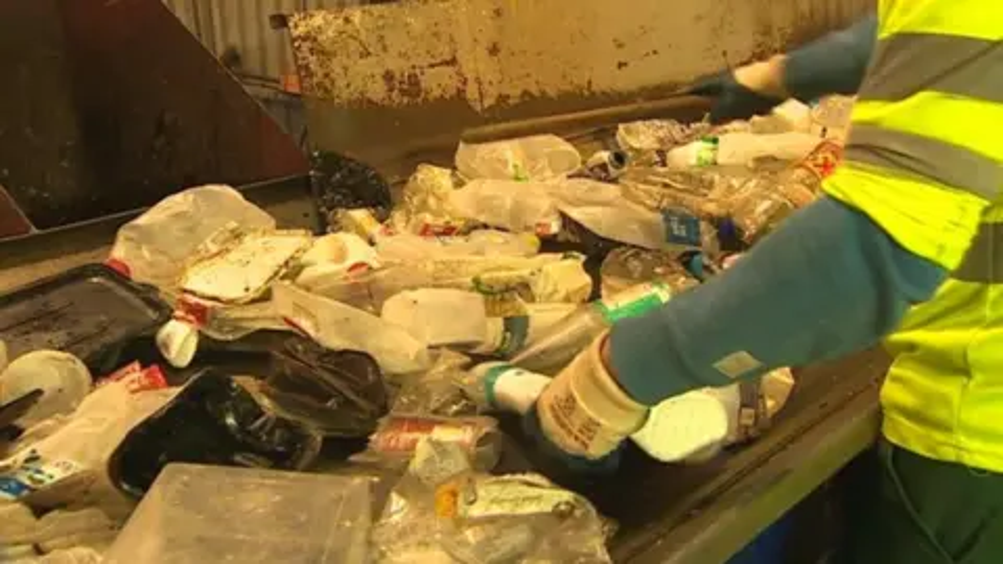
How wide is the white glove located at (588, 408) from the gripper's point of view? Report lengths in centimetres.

11 cm

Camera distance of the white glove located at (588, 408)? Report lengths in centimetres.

180 cm

